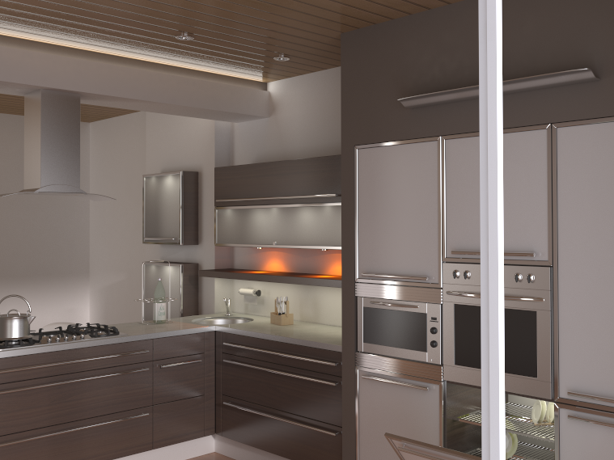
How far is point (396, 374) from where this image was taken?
12.4 feet

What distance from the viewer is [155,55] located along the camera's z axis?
15.2ft

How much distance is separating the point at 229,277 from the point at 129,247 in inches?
79.8

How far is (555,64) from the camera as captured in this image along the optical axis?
3.11 meters

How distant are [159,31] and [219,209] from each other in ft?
5.56

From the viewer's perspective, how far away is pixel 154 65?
4.83 meters

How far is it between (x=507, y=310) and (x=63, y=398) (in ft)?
8.67

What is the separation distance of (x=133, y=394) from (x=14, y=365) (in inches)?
31.0

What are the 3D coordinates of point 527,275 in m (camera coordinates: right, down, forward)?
(0.99, 0.20, 3.21)

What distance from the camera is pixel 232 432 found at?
4906mm

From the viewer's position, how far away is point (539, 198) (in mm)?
3184

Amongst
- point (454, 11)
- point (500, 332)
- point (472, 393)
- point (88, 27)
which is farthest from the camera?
point (88, 27)

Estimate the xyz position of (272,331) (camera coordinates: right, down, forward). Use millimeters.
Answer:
(-227, 668, 4733)

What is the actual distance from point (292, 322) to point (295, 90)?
1.68m

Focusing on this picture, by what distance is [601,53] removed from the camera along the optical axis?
2.96 meters

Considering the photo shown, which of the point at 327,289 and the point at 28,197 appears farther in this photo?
the point at 28,197

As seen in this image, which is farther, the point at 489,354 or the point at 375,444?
the point at 375,444

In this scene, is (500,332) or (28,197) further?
(28,197)

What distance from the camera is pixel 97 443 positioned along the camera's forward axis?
4454mm

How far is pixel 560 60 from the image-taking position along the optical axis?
122 inches

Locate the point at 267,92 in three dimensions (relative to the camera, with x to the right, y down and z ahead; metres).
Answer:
(-0.30, -1.05, 5.46)

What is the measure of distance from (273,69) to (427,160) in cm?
179

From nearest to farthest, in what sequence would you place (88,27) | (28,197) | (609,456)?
(609,456)
(88,27)
(28,197)
